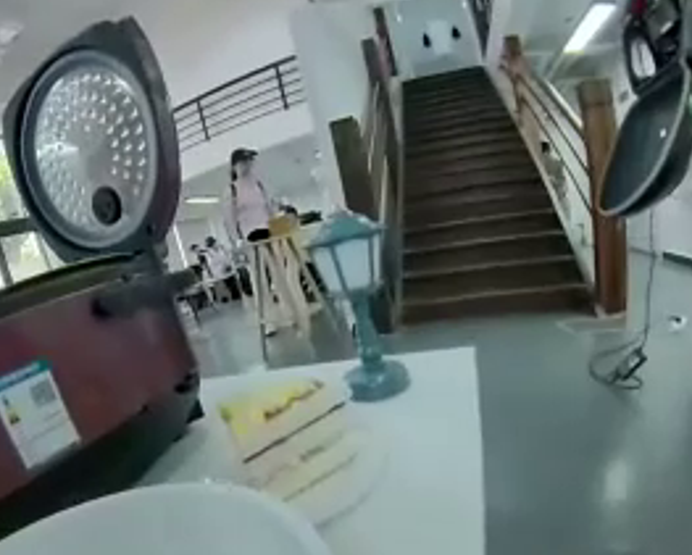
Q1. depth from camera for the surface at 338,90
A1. Around 108.0 in.

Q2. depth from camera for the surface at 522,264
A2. Around 102.1 in.

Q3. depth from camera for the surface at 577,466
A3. Around 37.8 in.

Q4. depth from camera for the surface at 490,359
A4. Around 72.0 in.

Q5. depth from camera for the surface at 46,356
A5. Around 8.9 in.

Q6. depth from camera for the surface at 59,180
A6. Around 18.1 in.

